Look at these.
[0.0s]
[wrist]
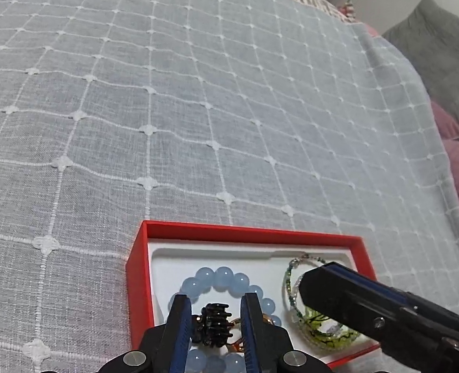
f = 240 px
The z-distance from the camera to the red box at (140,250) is 6 in.
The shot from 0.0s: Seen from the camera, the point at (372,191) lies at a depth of 16 in.
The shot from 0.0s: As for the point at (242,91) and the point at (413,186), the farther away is the point at (413,186).
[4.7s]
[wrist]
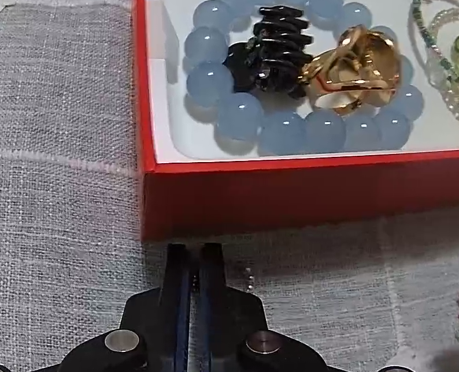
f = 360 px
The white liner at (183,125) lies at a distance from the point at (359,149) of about 2 in.
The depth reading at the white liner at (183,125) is 4 in.
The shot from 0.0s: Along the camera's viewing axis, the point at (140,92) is 12 in out.
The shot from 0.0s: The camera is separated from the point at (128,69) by 13 in.
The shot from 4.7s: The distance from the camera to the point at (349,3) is 5 in.
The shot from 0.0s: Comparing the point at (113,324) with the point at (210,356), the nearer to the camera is the point at (210,356).
